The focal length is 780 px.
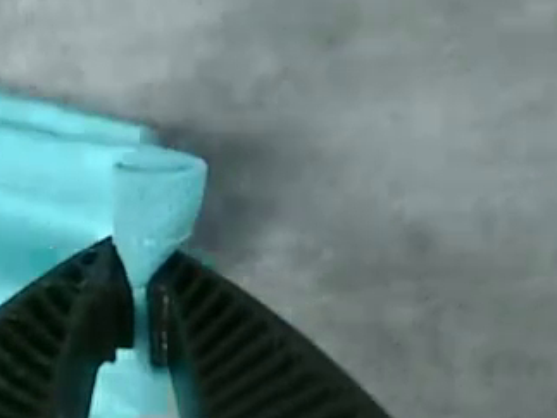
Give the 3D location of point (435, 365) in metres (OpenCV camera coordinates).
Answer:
(0.035, 0.035, 0.184)

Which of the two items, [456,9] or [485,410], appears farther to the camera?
[485,410]

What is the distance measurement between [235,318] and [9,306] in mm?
33

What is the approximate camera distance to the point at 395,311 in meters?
0.178

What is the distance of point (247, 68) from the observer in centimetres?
15.4

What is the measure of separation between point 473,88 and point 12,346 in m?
0.102

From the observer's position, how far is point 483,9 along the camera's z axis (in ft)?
0.503

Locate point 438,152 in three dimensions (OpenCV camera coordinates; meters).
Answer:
(0.032, -0.012, 0.164)

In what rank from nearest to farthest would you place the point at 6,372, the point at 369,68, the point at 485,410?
the point at 6,372 < the point at 369,68 < the point at 485,410

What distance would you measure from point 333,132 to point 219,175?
0.025 m

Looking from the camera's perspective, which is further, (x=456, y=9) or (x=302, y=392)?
(x=456, y=9)

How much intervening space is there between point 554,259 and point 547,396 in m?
0.034

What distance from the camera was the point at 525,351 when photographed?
185 mm

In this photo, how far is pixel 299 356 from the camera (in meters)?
0.107

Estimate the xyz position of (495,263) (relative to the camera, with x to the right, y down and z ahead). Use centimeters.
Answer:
(4.6, 1.1, 17.5)

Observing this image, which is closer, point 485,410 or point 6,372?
point 6,372

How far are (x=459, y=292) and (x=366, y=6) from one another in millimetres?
66

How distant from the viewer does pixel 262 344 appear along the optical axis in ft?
0.359

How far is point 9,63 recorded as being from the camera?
0.149 m

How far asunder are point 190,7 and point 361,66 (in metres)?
0.036

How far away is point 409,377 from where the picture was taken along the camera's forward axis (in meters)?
0.185

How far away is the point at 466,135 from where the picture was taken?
0.163 metres

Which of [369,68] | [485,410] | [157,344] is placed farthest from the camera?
[485,410]
